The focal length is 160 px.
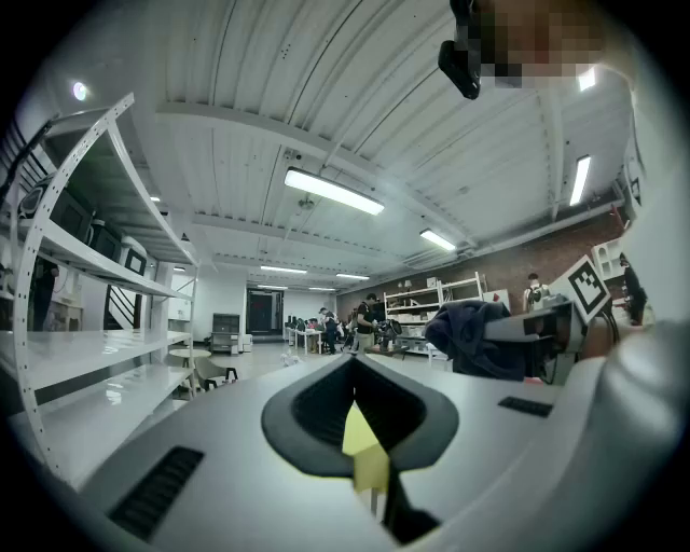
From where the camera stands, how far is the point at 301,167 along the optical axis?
5.457 ft

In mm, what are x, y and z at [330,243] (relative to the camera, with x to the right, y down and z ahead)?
(-374, -711, 3464)

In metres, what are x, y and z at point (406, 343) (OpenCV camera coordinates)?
(1.744, 1.994, 4.446)

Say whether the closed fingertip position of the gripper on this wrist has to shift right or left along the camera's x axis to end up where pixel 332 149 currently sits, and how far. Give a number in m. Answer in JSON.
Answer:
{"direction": "left", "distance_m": 0.147}

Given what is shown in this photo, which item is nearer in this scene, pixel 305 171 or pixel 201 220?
pixel 305 171

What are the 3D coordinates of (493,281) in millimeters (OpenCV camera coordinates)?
(3525, 146, 3177)

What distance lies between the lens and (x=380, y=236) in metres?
3.457

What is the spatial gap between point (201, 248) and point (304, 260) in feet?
8.822

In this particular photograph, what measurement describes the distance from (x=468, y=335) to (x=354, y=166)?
70.07 inches

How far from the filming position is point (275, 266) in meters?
3.942

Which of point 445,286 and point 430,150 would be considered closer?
point 430,150

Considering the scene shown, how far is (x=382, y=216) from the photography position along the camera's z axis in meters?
2.717

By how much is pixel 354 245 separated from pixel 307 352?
3927 mm

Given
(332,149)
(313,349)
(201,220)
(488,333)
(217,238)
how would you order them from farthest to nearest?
(313,349), (217,238), (201,220), (332,149), (488,333)

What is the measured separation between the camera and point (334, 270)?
17.904ft

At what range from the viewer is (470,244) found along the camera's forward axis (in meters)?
3.304

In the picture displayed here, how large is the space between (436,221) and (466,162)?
137.8 centimetres

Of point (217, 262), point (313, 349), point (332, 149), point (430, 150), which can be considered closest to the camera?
point (332, 149)

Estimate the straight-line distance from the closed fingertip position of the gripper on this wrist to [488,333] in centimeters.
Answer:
15.5

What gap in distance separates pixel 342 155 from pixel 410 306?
422.0 centimetres

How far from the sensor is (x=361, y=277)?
5250mm

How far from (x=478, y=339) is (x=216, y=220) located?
11.107 ft

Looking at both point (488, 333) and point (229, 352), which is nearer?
point (488, 333)

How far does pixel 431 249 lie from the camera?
3.987 m

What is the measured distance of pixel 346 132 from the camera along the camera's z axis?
1.106 m

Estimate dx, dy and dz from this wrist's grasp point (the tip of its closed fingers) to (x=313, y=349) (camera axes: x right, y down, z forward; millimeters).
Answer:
(-1199, 2502, 5157)

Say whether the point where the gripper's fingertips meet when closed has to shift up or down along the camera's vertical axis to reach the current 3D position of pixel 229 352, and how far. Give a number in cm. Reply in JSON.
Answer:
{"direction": "down", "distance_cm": 235.0}
